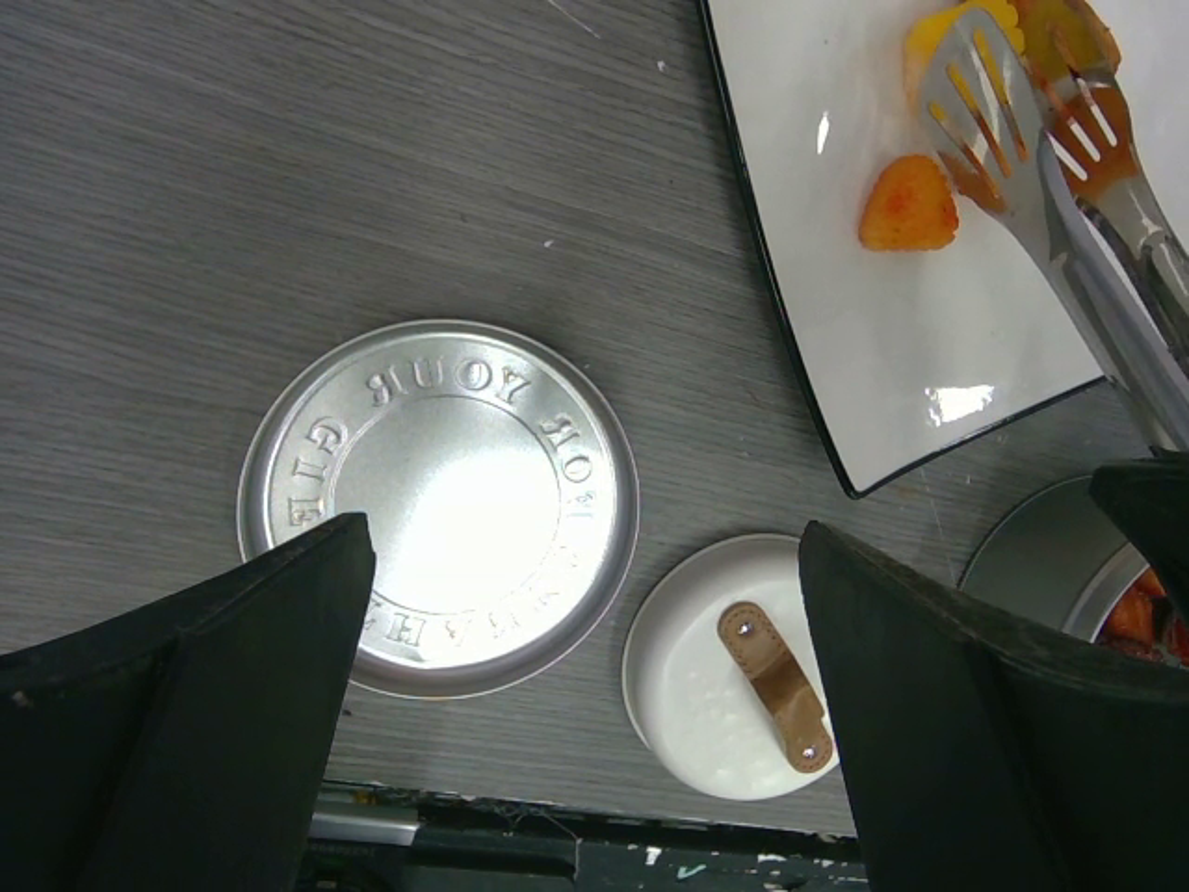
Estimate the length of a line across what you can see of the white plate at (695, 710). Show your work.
True size ≈ 10.2 cm
Edges: (698, 552), (744, 799)
Size in the image = √((744 - 698)² + (799 - 552)²) = 251 px
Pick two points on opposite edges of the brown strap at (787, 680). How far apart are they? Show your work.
True size ≈ 1.8 cm
Edges: (759, 696), (803, 672)
Size in the image = √((803 - 759)² + (696 - 672)²) = 50 px
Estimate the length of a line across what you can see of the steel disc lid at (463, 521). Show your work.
True size ≈ 14.2 cm
Edges: (319, 360), (573, 644)
Size in the image = √((573 - 319)² + (644 - 360)²) = 381 px
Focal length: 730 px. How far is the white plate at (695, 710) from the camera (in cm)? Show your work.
Depth = focal length × true size / size in the image = 730 × 10.2 / 251 = 29.7 cm
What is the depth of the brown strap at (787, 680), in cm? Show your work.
Depth = focal length × true size / size in the image = 730 × 1.8 / 50 = 26.3 cm
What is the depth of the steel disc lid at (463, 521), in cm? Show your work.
Depth = focal length × true size / size in the image = 730 × 14.2 / 381 = 27.2 cm
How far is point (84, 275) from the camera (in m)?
0.228
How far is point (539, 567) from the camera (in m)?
0.277
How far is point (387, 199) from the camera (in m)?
0.242
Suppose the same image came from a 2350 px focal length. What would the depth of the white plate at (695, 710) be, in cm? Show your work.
Depth = focal length × true size / size in the image = 2350 × 10.2 / 251 = 95.5 cm
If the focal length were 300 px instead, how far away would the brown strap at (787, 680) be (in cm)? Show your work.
Depth = focal length × true size / size in the image = 300 × 1.8 / 50 = 10.8 cm
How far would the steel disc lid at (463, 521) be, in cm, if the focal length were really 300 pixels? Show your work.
Depth = focal length × true size / size in the image = 300 × 14.2 / 381 = 11.2 cm
